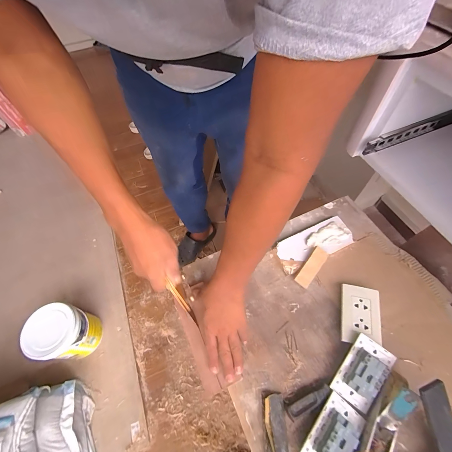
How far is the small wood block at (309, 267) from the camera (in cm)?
53.5
